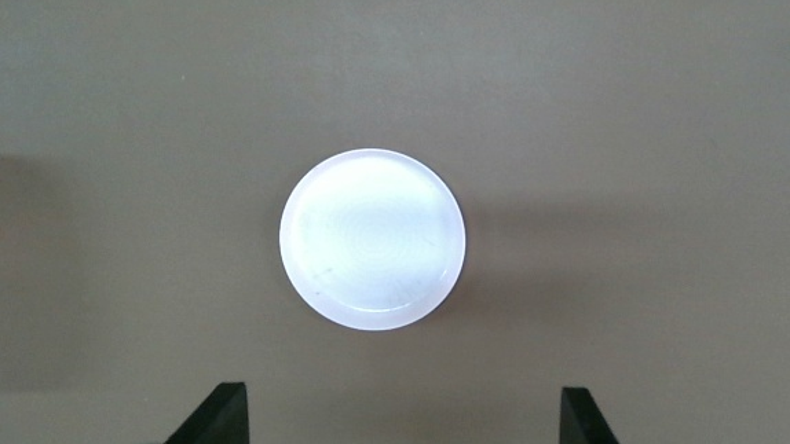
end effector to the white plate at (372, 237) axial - 14.9 in
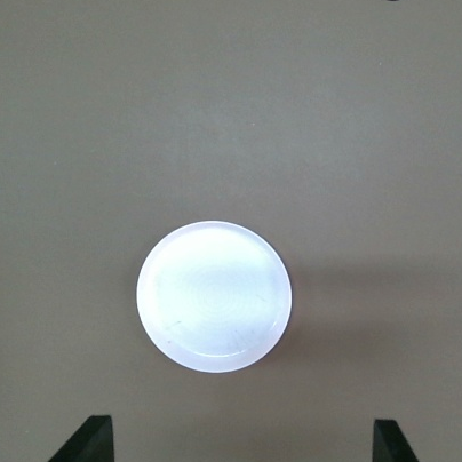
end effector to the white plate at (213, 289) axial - 14.9 in
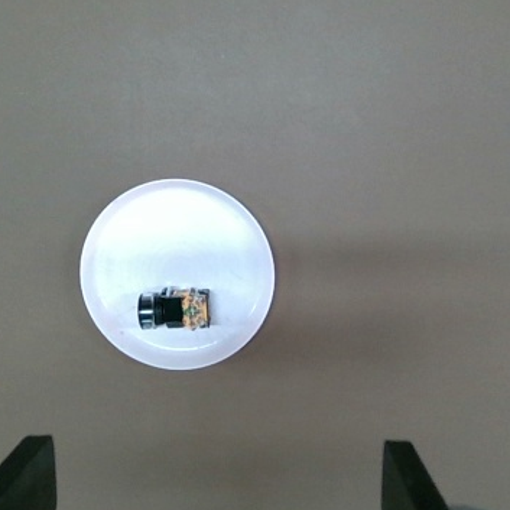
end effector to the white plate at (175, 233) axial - 15.0 in
